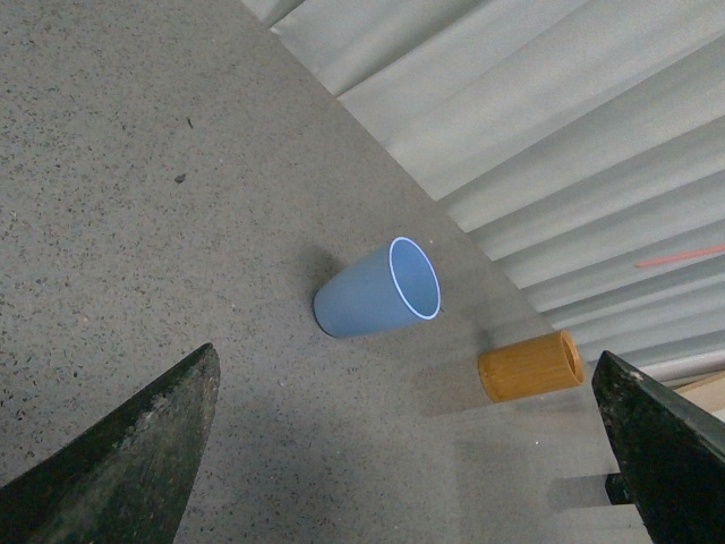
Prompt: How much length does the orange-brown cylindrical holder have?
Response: Approximately 144 millimetres

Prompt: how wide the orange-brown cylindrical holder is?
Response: Approximately 76 millimetres

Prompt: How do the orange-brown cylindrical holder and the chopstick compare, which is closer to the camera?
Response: The orange-brown cylindrical holder

